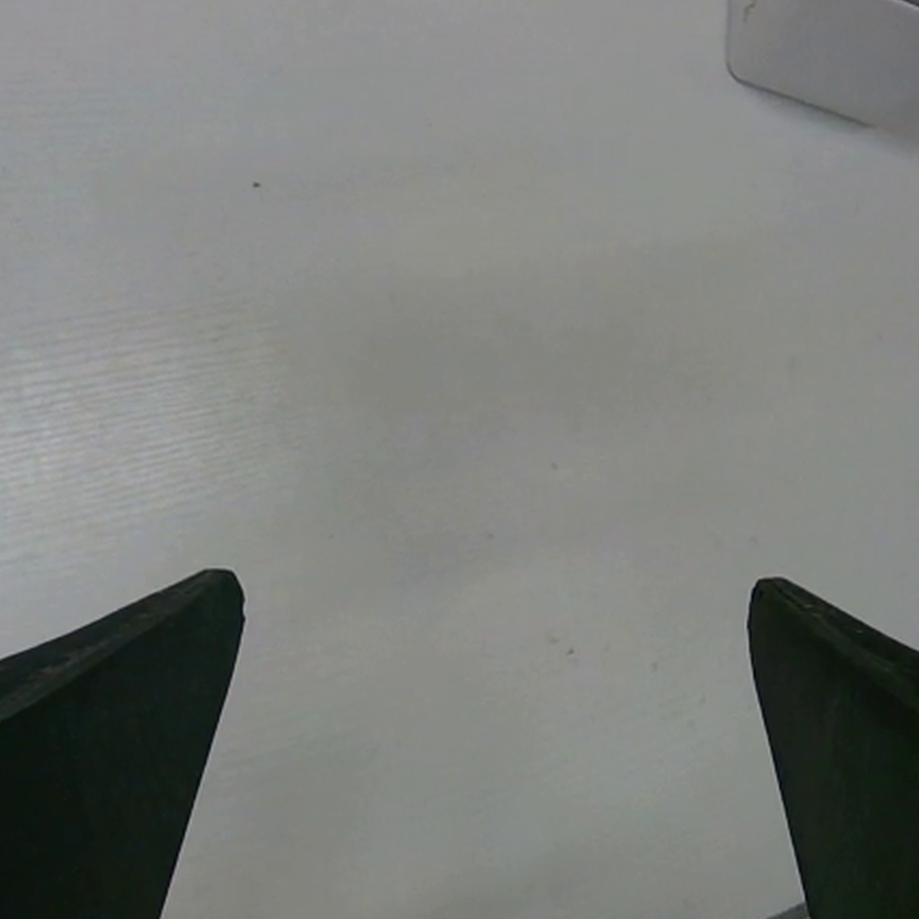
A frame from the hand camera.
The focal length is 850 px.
The sideways correction needed to align the end effector with the container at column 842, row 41 is 5.9 inches to the right.
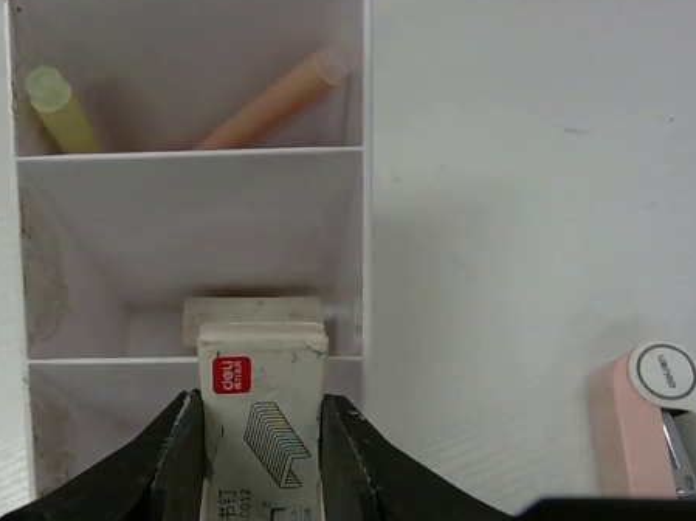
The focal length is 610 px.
The sideways correction needed to align the end effector with the container at column 188, row 31 is 0.9 inches to the left.
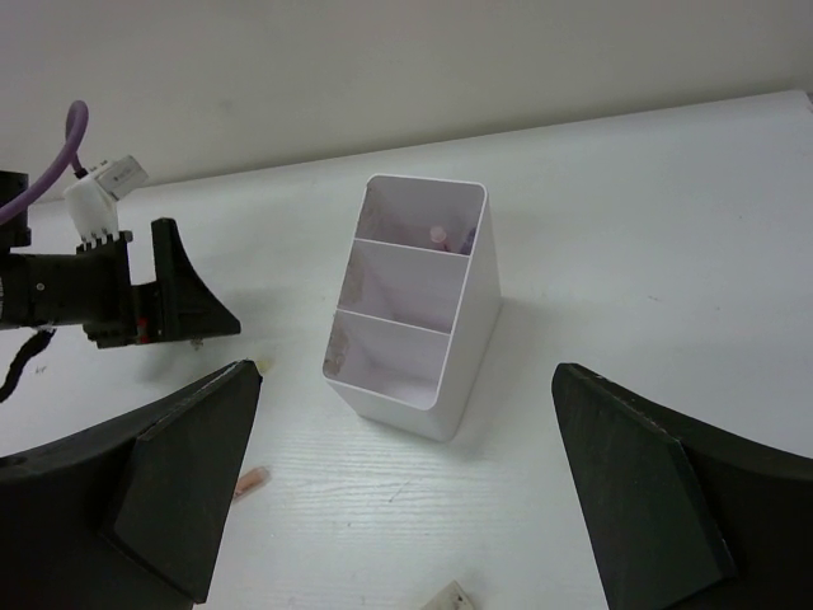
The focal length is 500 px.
The sideways correction needed to align the end effector with the box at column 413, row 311 is 0.3 inches to the right.
